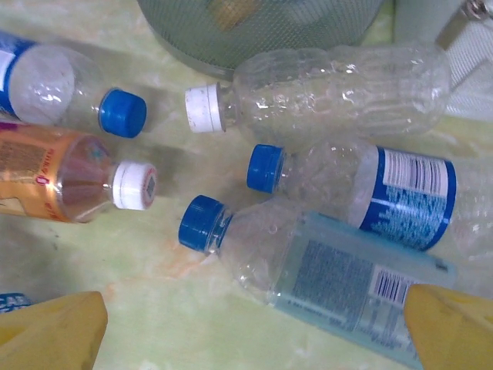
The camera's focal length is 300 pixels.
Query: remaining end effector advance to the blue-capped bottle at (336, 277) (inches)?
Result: 1.7 inches
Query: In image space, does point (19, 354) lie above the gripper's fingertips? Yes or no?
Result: no
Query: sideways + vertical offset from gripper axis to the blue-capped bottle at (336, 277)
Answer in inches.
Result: right by 1.6 inches / down by 1.1 inches
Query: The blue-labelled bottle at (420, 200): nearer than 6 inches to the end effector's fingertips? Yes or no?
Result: yes
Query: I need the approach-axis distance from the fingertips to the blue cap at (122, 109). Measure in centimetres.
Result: 12.5 centimetres
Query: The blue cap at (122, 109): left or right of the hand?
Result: left
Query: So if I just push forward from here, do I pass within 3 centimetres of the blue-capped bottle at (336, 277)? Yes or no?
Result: no
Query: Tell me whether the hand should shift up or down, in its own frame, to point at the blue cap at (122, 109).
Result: up
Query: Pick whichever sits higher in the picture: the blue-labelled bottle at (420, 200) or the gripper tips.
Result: the blue-labelled bottle at (420, 200)
